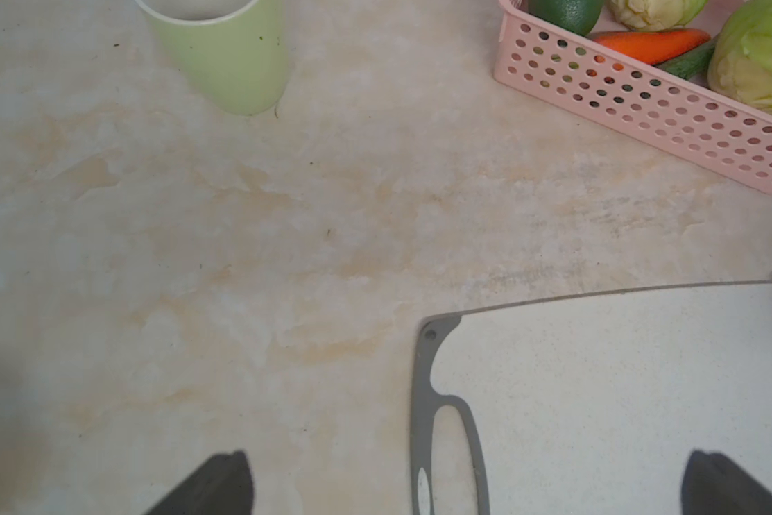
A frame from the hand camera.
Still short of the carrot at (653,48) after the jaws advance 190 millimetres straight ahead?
Yes.
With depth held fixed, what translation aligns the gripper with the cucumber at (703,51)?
Right 225 millimetres; up 8 millimetres.
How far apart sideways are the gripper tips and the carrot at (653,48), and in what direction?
Right 177 millimetres.
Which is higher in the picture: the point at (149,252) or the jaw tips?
The point at (149,252).
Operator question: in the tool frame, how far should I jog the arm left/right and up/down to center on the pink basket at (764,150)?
Right 236 millimetres; down 42 millimetres.
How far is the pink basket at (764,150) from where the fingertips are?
357 millimetres.
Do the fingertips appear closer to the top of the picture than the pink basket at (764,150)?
No.
